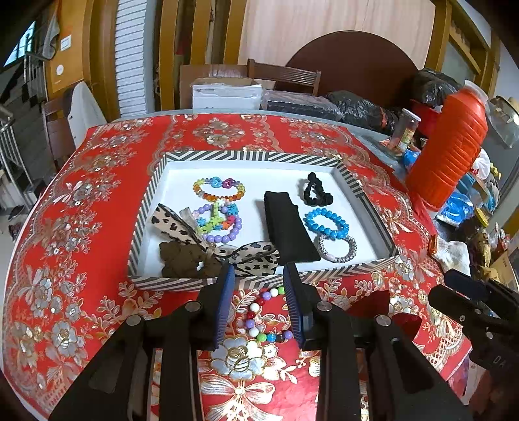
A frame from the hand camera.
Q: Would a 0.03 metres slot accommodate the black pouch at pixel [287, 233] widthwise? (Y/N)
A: N
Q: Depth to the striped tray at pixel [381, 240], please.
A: 25.9 centimetres
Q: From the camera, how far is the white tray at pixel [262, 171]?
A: 35.1 centimetres
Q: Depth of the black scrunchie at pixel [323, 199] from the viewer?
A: 31.2 centimetres
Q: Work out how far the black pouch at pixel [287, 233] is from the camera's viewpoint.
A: 22.8 centimetres
